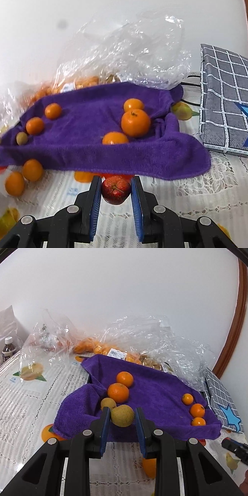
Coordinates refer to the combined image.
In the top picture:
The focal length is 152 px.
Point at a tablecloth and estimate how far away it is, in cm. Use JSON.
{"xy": [224, 208], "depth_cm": 11.5}
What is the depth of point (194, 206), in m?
0.129
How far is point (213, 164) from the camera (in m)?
0.157
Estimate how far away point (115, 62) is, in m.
0.361
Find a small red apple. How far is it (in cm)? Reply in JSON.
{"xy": [116, 190], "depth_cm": 10.7}
